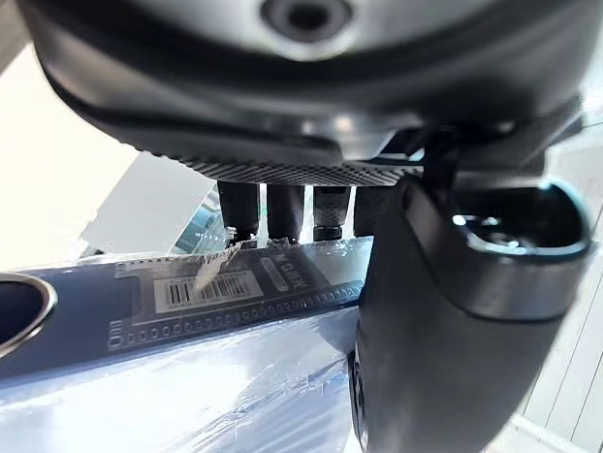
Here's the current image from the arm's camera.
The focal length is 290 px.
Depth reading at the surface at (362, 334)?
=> 7.2 centimetres from the camera.
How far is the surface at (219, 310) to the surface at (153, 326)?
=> Roughly 1.5 centimetres.
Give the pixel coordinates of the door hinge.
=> I can't find the door hinge in this picture.
